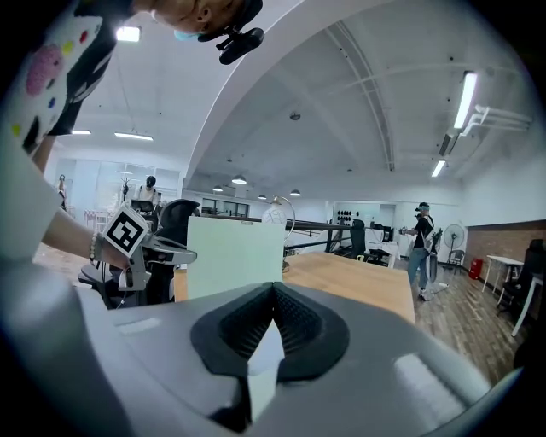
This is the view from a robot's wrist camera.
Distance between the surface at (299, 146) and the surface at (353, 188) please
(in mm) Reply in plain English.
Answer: The actual distance between the surface at (299, 146) and the surface at (353, 188) is close to 2994 mm.
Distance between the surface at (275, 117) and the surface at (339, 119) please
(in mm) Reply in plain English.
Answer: The actual distance between the surface at (275, 117) and the surface at (339, 119) is close to 1555 mm.
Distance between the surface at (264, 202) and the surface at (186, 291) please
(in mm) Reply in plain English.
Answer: The actual distance between the surface at (264, 202) and the surface at (186, 291) is close to 6248 mm.
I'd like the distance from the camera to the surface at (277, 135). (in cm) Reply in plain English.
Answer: The camera is separated from the surface at (277, 135) by 338.3 cm.
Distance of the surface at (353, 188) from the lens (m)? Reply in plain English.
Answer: The distance between the lens and the surface at (353, 188) is 4.908 m.
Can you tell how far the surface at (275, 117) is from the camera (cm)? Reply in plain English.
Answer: The camera is separated from the surface at (275, 117) by 267.6 cm.
